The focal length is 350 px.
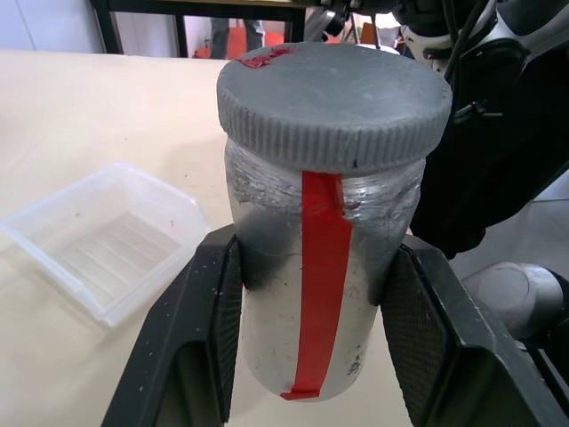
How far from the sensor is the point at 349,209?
2.58 inches

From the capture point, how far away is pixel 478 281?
36.2 cm

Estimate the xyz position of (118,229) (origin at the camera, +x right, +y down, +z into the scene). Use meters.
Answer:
(-0.141, 0.014, 0.297)

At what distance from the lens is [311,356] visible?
9.1cm

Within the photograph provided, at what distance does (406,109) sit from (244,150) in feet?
0.100

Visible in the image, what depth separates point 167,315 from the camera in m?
0.064

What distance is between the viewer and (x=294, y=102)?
0.206ft

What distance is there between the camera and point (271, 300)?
0.274 feet

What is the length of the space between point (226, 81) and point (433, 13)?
25.4 centimetres

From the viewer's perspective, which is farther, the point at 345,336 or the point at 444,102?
the point at 345,336

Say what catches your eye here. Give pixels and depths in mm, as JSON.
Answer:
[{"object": "lid", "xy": [334, 99], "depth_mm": 64}, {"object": "box", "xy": [102, 236], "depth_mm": 290}, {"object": "jar", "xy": [307, 294], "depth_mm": 78}]

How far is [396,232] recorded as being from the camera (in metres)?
0.073

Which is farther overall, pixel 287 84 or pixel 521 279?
pixel 521 279

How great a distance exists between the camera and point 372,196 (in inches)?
2.58

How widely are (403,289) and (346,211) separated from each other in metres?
0.026

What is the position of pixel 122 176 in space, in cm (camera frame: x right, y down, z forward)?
(-14.5, -3.2, 31.1)

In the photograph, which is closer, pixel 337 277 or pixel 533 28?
pixel 337 277

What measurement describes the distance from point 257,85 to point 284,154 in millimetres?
17
